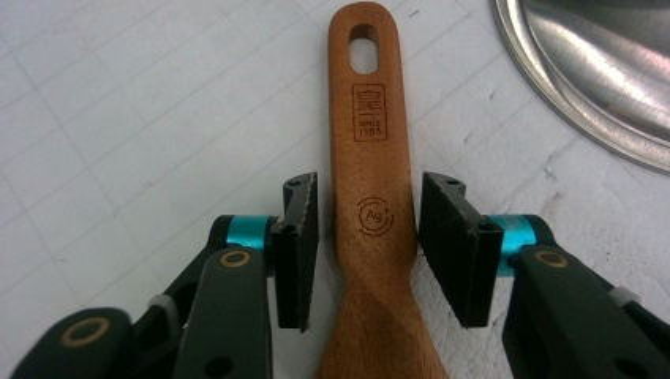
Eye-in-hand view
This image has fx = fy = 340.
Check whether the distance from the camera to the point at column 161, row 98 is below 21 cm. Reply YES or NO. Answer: YES
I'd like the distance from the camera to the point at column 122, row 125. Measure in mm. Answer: Roughly 120 mm
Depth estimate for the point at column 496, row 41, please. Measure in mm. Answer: Roughly 125 mm
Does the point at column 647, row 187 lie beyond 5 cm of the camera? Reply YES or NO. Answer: YES
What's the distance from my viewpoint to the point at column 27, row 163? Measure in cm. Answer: Roughly 11.8 cm
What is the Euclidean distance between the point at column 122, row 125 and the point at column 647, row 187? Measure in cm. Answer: Roughly 17.8 cm
